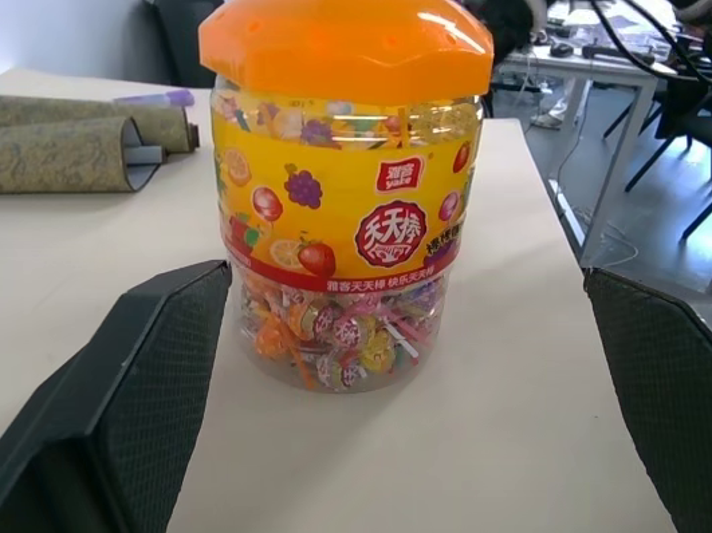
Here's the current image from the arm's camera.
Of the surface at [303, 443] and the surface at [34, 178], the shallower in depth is the surface at [303, 443].
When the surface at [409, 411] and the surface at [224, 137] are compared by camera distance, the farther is the surface at [409, 411].
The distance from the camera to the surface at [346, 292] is 23.6 centimetres.
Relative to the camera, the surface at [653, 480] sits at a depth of 7.8 centimetres.
